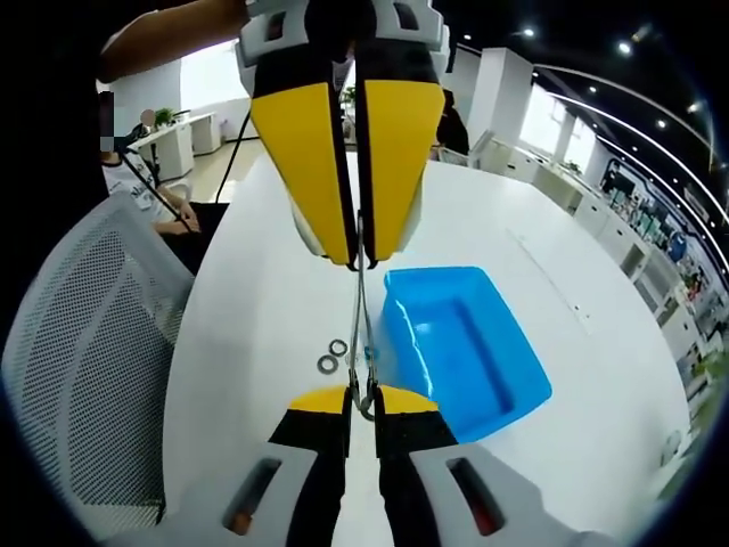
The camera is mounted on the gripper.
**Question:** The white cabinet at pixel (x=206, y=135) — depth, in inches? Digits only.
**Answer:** 109.2

